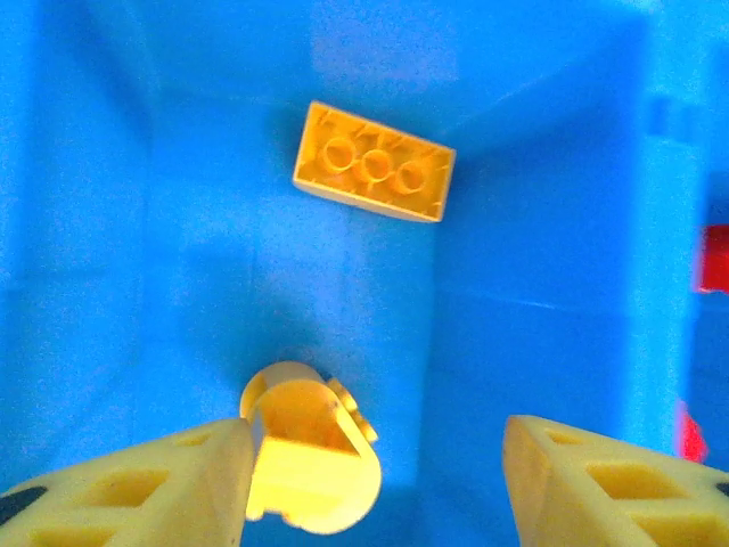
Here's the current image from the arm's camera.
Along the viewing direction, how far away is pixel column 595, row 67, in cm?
Around 12.8 cm.
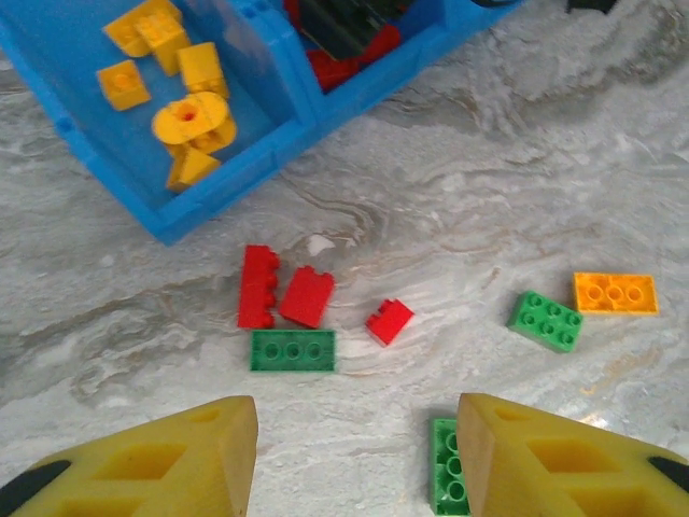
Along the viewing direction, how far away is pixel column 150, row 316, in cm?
Around 34.4 cm.
